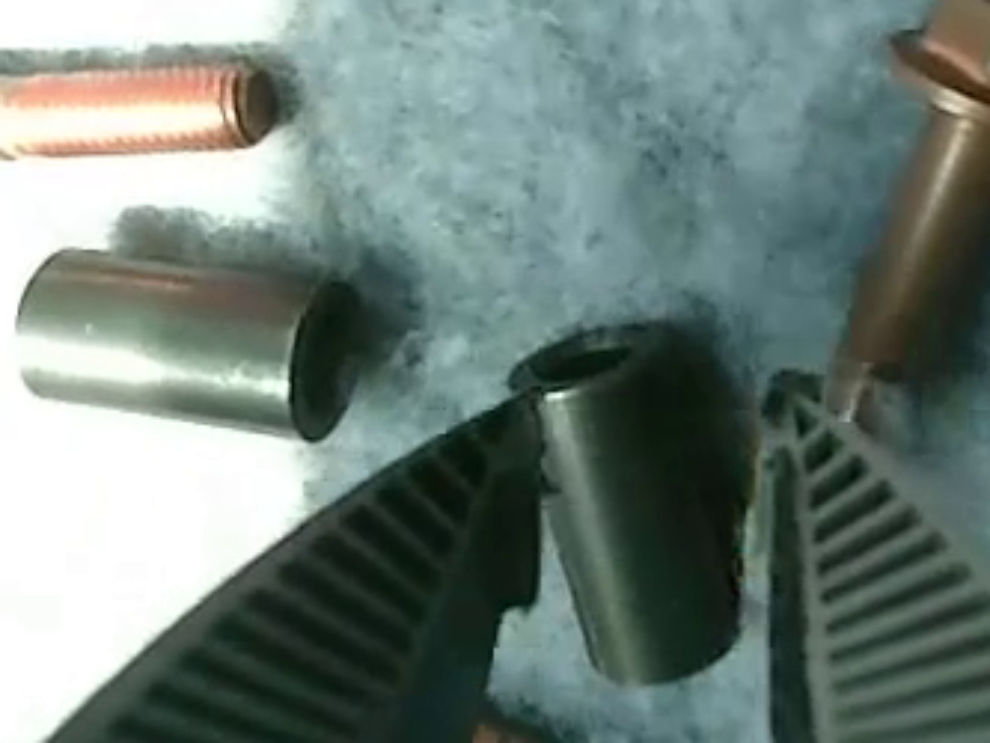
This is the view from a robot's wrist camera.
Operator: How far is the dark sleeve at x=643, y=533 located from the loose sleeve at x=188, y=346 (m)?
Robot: 0.051
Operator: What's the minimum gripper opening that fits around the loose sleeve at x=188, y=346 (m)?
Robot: 0.017
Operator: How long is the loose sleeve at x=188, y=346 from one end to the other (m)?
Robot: 0.036
